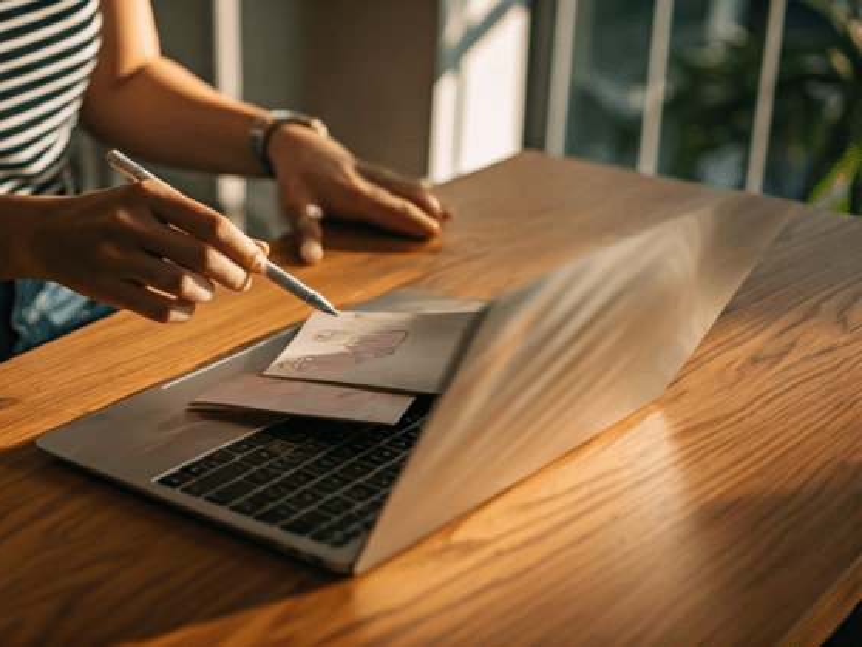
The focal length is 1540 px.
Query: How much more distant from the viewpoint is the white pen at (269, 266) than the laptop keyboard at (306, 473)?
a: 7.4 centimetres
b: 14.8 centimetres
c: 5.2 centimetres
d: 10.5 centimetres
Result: b: 14.8 centimetres
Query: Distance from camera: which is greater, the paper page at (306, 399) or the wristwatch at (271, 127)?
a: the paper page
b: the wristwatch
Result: b: the wristwatch
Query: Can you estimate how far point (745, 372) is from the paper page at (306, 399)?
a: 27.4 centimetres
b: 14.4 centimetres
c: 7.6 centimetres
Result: a: 27.4 centimetres
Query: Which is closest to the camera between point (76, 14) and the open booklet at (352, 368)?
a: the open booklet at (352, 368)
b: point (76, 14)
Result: a: the open booklet at (352, 368)
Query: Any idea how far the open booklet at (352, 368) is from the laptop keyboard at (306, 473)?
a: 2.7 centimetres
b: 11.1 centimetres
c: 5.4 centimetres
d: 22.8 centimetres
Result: b: 11.1 centimetres
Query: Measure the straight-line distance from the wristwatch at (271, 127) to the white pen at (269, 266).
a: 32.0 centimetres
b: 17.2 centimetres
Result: a: 32.0 centimetres
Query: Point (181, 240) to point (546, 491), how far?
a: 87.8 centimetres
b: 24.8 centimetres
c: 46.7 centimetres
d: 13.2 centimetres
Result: b: 24.8 centimetres
